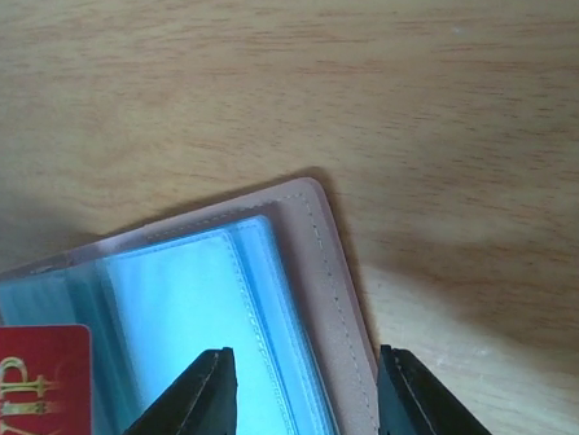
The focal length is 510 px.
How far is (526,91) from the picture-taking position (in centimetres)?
9.3

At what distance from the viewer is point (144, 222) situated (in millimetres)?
155

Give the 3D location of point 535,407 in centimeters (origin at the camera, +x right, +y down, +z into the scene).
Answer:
(5.0, 3.9, 10.3)

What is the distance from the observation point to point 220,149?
13.4 cm

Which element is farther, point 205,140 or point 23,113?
point 23,113

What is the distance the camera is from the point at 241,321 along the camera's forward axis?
0.130 m

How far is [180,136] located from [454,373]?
0.091 metres

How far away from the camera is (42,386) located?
145 mm

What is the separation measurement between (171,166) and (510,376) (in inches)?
3.95

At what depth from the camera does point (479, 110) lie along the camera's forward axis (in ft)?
0.320

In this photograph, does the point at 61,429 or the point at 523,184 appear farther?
the point at 61,429

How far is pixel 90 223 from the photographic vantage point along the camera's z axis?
16.9 centimetres

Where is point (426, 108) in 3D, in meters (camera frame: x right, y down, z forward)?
(0.028, -0.022, 0.103)

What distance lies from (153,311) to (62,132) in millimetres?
69

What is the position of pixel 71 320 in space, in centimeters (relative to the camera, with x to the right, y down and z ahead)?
(-7.0, 3.3, 16.8)

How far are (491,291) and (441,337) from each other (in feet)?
0.052

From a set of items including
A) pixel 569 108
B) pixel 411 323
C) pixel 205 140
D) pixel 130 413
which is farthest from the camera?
pixel 130 413

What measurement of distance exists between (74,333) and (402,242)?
3.91 inches

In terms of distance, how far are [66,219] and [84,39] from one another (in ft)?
0.198

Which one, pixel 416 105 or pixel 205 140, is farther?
pixel 205 140

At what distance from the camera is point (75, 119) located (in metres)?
0.163

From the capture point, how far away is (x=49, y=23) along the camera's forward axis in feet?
0.528

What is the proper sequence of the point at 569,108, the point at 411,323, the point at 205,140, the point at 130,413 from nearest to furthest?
1. the point at 569,108
2. the point at 411,323
3. the point at 205,140
4. the point at 130,413
